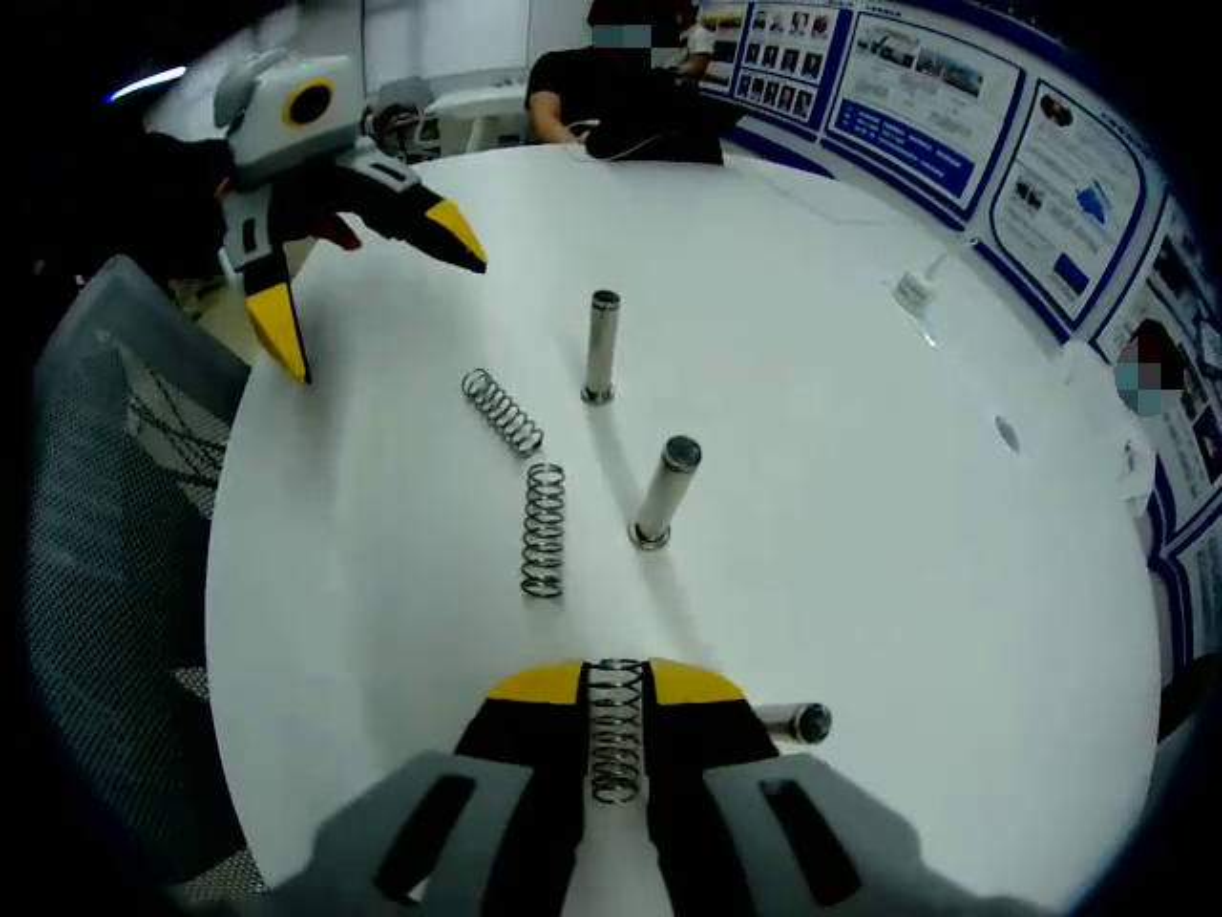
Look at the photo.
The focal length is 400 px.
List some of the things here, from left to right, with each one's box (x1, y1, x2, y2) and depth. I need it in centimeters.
- metal cylindrical pin: [582, 290, 621, 405]; 18.8 cm
- metal cylindrical pin: [630, 436, 703, 550]; 11.2 cm
- metal cylindrical pin: [754, 703, 832, 745]; 7.6 cm
- white plastic device: [892, 237, 980, 317]; 29.2 cm

